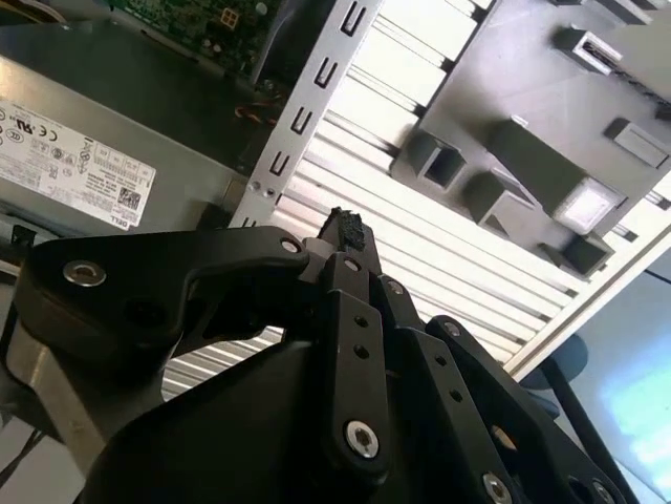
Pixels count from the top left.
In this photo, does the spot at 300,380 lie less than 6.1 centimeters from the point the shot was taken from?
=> no
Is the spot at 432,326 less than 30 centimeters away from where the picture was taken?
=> yes
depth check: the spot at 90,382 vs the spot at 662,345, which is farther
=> The spot at 662,345, by depth.
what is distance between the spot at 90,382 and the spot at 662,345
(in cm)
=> Around 204.1 centimeters, point to point.
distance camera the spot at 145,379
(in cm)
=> The spot at 145,379 sits about 6.9 centimeters away.
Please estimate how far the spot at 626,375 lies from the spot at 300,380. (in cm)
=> 206.3 centimeters or so.
